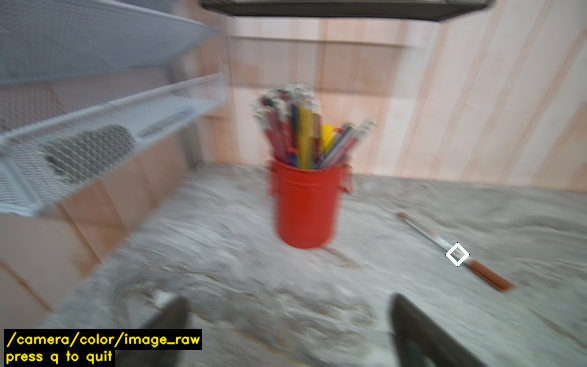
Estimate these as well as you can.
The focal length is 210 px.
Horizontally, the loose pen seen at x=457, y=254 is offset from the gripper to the right.
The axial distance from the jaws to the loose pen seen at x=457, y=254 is 13.9 cm.
